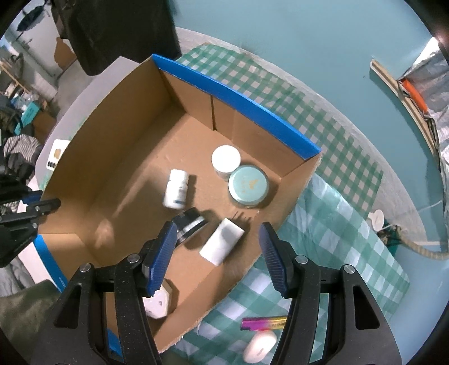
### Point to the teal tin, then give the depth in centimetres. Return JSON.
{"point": [248, 185], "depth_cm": 17.3}

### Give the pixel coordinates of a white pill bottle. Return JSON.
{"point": [177, 189]}

